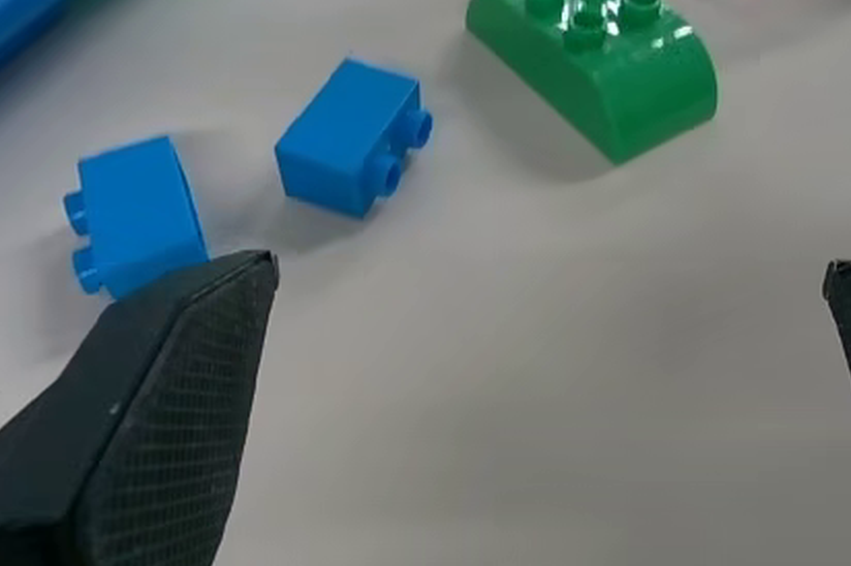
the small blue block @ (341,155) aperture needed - 25 mm.
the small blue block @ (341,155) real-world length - 35 mm.
